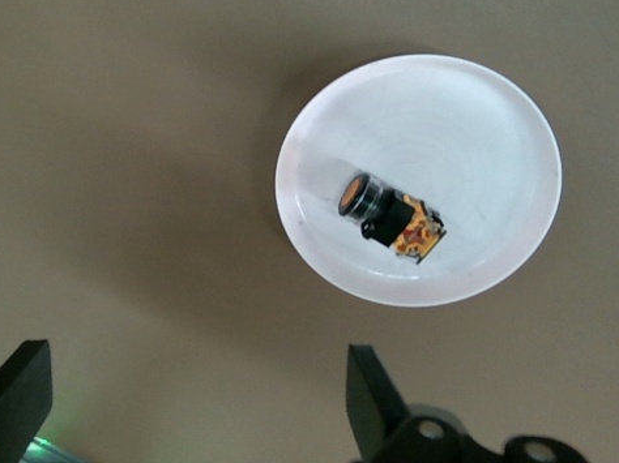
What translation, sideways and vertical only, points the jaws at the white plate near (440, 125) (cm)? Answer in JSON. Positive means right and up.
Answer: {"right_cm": 14.8, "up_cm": 7.1}
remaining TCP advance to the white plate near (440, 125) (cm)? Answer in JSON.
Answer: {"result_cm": 18.0}
